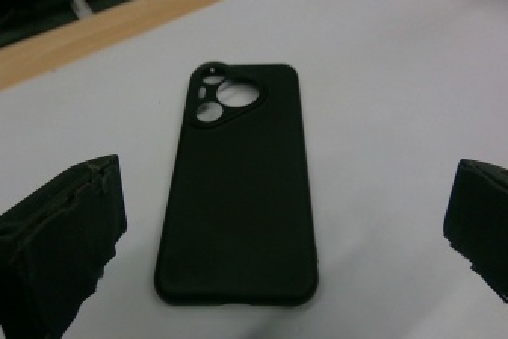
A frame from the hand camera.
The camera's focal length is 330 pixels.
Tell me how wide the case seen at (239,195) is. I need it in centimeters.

roughly 7.6 cm

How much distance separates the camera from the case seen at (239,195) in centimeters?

roughly 17.6 cm

